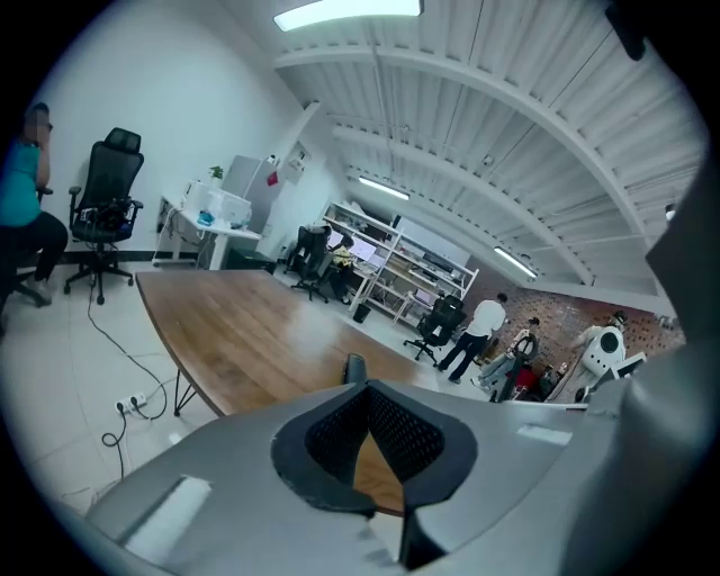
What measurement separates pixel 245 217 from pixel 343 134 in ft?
7.53

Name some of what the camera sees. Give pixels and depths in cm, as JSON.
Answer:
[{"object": "telephone", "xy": [354, 366], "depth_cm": 39.3}]

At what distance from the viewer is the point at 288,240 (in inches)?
121.07

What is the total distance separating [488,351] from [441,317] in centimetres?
265.5

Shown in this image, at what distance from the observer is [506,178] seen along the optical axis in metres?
1.53

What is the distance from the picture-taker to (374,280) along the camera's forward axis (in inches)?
139.40

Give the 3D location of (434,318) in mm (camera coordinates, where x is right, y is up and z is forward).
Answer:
(1002, -434, 2299)

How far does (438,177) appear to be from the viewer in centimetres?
240.4

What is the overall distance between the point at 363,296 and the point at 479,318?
2.22 meters

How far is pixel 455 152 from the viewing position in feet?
5.53

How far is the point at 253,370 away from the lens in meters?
0.28

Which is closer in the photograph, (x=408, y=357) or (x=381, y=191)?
(x=408, y=357)

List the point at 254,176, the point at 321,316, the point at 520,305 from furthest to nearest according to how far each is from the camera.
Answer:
the point at 520,305, the point at 254,176, the point at 321,316

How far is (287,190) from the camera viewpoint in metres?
2.28

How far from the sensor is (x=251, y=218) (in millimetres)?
1665

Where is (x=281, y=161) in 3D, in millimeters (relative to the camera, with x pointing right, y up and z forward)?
(-1132, 1744, 1860)

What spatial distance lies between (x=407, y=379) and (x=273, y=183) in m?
2.26

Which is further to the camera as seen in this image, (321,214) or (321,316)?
(321,214)
